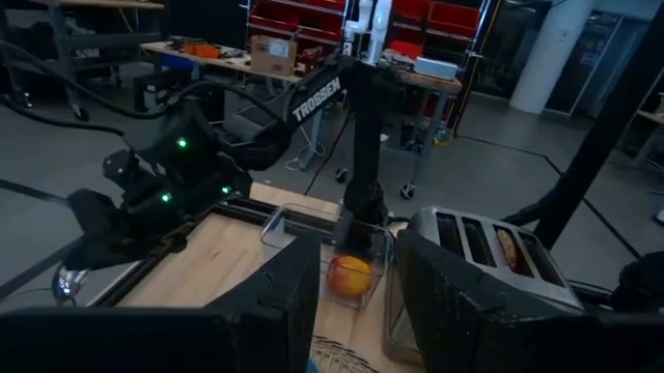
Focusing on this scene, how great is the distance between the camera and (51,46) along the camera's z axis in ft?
10.08

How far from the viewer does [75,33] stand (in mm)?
3017

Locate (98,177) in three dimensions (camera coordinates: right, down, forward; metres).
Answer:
(-1.668, -0.084, 2.351)

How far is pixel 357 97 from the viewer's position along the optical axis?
0.57 metres

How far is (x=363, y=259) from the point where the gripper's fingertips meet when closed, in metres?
0.62

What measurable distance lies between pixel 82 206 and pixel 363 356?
17.84 inches

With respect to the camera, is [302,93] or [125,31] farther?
[125,31]

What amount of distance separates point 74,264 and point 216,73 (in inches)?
132.28

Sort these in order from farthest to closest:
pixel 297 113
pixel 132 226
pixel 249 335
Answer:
pixel 297 113 → pixel 132 226 → pixel 249 335

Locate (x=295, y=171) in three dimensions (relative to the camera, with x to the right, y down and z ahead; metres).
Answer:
(-0.350, -0.163, 3.022)

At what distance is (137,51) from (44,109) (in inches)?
43.38

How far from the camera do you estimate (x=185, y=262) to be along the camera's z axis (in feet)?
2.18

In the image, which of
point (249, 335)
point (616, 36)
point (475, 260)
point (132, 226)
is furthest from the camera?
point (616, 36)

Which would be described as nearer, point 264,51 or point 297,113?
point 297,113

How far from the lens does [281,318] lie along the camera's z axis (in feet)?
0.19

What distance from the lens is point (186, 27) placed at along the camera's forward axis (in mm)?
4151

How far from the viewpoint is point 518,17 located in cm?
520.2

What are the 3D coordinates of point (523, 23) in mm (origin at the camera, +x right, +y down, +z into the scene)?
(2966, -2610, 5210)

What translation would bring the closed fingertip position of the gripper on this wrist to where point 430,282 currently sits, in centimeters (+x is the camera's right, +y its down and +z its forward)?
(1.3, 0.3, -2.9)

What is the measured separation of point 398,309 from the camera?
21.92 inches

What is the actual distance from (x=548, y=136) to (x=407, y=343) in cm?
587.2

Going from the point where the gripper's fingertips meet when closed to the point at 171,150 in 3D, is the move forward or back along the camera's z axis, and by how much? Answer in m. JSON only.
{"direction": "forward", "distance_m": 0.227}

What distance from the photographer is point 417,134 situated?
11.919 feet

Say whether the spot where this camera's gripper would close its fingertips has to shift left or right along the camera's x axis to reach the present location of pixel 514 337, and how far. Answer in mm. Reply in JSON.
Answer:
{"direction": "right", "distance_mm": 17}

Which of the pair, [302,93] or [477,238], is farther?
[477,238]

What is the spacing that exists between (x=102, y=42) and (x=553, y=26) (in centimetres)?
583.7

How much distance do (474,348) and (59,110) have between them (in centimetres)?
411.1
